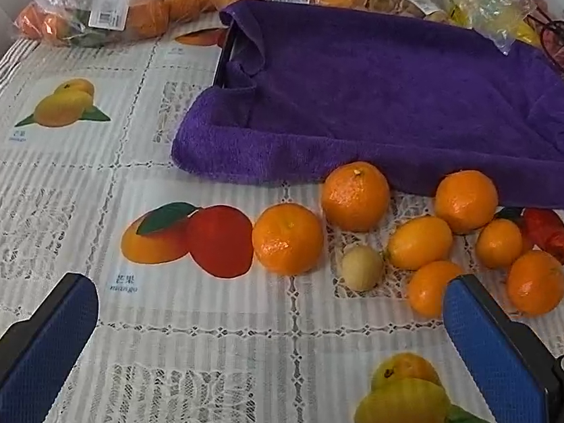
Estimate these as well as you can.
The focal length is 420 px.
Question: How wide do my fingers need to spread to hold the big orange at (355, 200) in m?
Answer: Looks like 0.041 m.

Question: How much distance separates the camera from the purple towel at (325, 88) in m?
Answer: The camera is 0.358 m from the purple towel at (325, 88).

